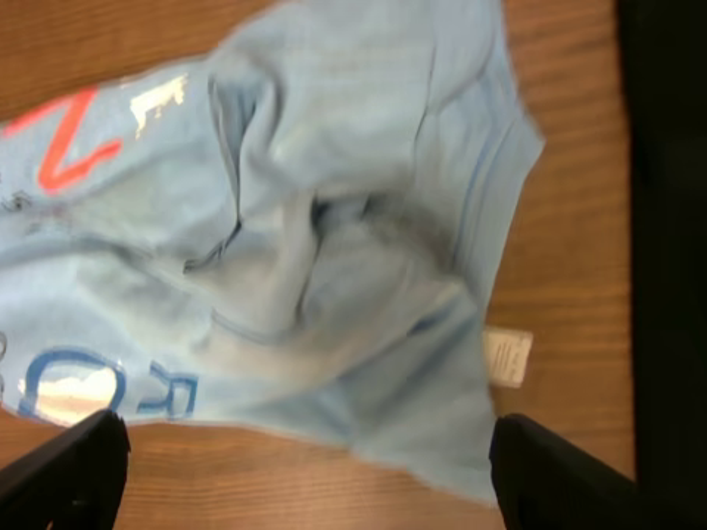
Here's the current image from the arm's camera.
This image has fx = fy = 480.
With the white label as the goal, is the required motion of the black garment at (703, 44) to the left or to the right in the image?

left

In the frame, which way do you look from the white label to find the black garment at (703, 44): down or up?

up

